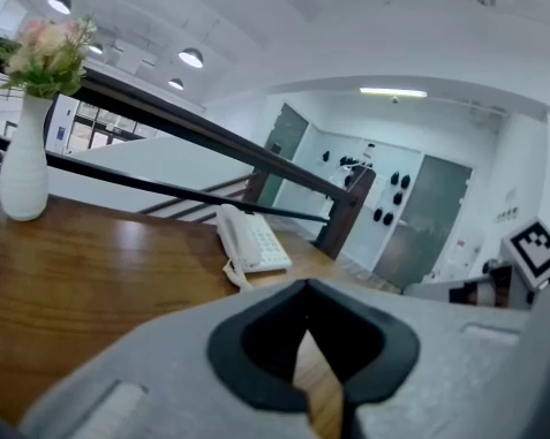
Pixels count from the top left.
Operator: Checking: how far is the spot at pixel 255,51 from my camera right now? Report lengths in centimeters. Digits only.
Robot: 304.3
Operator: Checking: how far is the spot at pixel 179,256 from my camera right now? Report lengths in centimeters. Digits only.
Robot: 44.2
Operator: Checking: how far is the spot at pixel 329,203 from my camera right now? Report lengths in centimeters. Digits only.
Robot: 410.4
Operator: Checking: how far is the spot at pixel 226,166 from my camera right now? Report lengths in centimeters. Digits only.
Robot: 242.4
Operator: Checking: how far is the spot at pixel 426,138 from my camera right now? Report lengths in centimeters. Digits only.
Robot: 258.5
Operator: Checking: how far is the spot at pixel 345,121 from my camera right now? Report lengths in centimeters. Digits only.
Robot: 386.8
